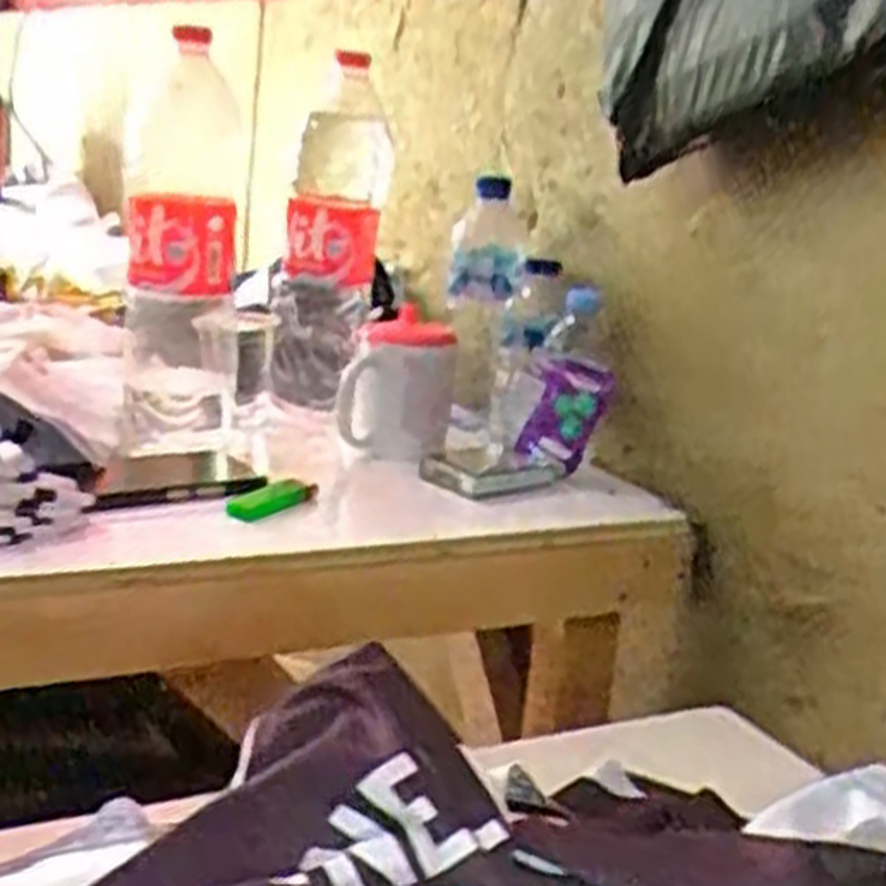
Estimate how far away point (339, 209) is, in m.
1.05
